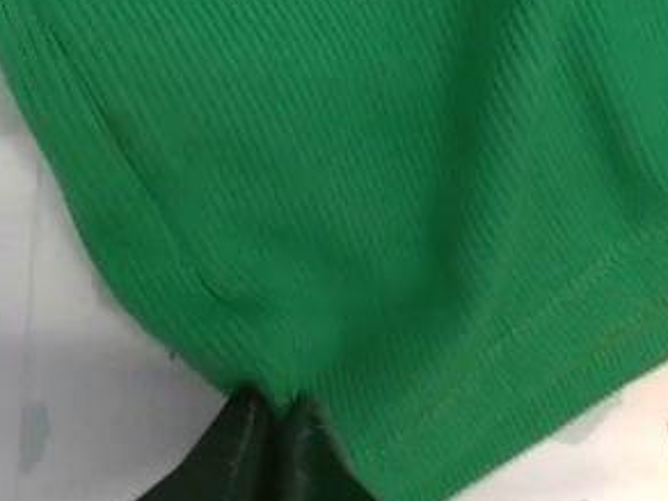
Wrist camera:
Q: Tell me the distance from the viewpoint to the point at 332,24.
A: 0.128 meters
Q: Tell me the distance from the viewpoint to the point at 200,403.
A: 0.150 meters
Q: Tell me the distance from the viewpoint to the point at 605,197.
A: 0.159 meters
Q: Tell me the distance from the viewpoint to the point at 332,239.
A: 0.141 meters
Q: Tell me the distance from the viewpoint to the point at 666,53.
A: 0.150 meters
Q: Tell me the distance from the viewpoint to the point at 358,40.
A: 0.130 meters
